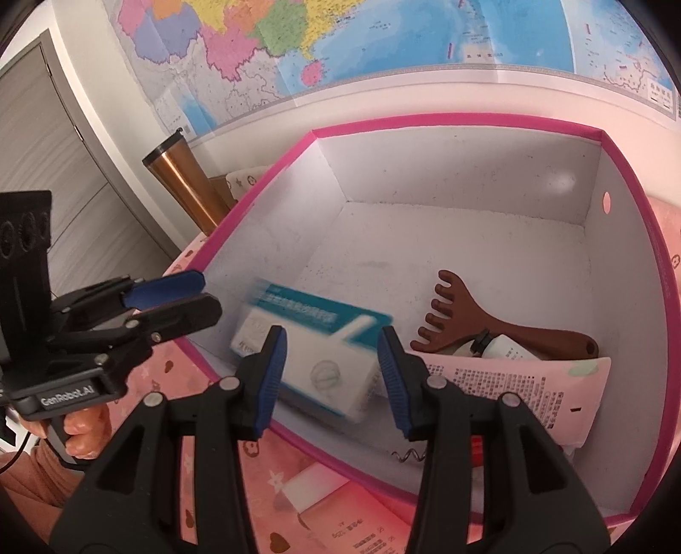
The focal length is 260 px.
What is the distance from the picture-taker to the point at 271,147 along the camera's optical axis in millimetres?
383

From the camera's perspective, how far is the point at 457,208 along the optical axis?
0.811ft

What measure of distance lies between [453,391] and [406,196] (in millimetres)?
239

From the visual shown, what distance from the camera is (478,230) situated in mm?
221

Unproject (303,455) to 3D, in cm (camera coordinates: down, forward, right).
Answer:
(13.9, 15.7, -2.0)

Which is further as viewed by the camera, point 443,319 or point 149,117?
point 149,117

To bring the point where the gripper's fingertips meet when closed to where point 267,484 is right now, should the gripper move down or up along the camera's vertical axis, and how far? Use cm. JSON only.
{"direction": "down", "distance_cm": 13.0}

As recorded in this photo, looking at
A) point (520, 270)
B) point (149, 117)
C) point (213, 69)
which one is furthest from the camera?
point (149, 117)

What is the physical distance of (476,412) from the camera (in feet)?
0.205

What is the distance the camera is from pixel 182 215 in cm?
107.4

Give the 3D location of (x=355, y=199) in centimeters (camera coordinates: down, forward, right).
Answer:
(-8.4, 31.7, 3.2)

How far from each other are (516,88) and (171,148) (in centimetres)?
45.0

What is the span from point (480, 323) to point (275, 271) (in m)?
0.186

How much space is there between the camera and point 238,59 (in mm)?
262

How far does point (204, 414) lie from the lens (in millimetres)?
61

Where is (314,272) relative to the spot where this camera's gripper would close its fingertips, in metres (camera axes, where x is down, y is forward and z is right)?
(-0.031, 0.143, -0.017)

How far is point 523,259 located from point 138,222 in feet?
4.903

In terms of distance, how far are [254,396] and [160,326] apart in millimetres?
67

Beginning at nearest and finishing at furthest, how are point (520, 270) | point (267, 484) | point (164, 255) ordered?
point (267, 484), point (520, 270), point (164, 255)

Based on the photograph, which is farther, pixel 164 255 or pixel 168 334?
pixel 164 255

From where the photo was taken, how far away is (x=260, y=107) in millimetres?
324

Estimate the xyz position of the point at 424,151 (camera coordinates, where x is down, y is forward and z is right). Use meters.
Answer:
(-0.107, 0.216, 0.088)

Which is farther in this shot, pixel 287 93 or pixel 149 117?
pixel 149 117

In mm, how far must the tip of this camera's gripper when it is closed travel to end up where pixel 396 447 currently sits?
91

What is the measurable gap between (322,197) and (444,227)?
137mm

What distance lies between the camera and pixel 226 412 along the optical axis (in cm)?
6.4

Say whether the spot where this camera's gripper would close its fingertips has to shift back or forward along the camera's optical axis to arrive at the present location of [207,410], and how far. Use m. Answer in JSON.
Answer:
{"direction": "back", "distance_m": 0.067}
